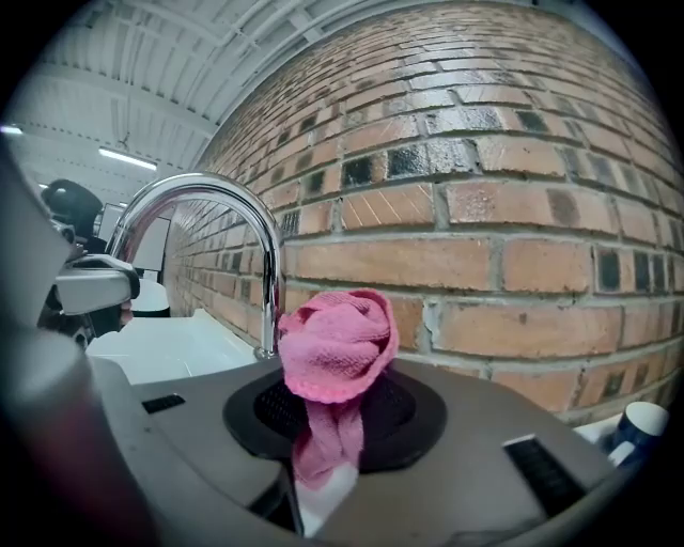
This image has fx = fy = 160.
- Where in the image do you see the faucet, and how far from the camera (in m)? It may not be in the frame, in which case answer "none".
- 213,191, 0.10 m
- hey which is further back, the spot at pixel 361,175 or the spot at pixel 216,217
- In terms of distance to the camera, between the spot at pixel 361,175 and the spot at pixel 216,217 the larger belongs to the spot at pixel 216,217.
